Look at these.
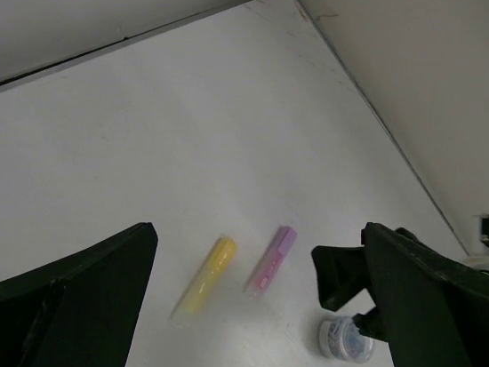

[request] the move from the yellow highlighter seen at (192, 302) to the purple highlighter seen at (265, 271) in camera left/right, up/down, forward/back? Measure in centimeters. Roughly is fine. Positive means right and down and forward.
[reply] [+8, -2, +6]
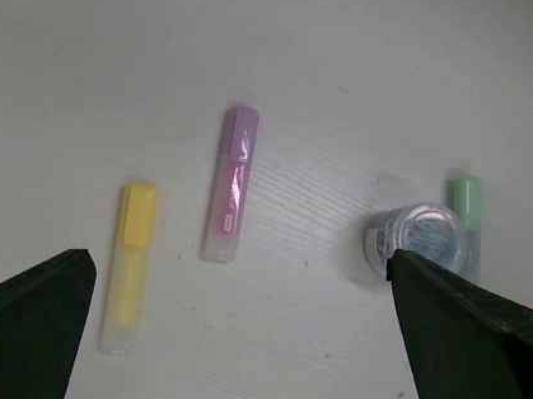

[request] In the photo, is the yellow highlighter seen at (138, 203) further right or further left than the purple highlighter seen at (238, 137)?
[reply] left
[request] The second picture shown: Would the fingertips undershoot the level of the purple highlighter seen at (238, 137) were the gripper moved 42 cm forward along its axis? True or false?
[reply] false
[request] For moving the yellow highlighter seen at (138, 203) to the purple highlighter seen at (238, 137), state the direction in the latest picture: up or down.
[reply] up
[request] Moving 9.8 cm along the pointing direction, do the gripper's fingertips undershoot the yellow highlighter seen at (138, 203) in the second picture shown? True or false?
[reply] true
